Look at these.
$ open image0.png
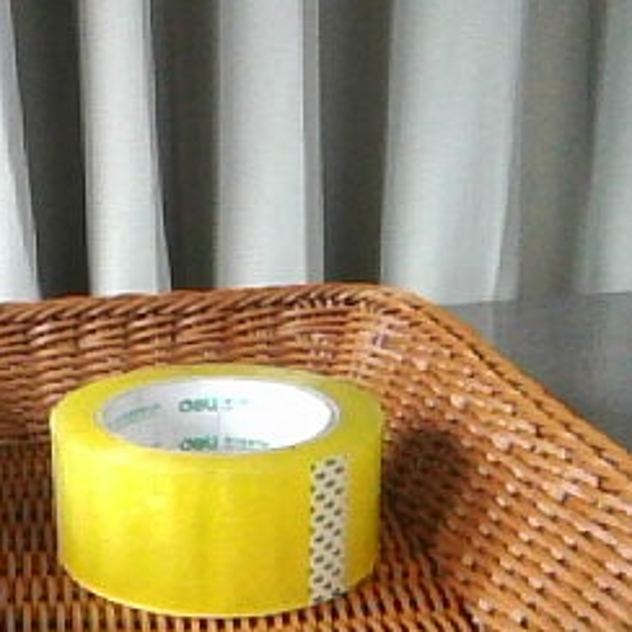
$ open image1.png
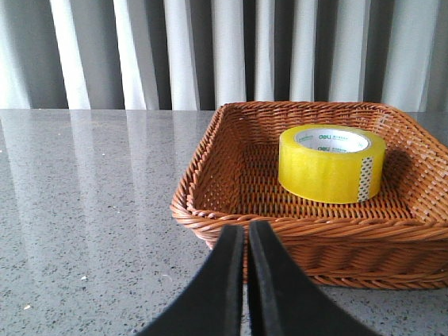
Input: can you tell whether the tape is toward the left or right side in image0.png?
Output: left
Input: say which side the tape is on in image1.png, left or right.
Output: right
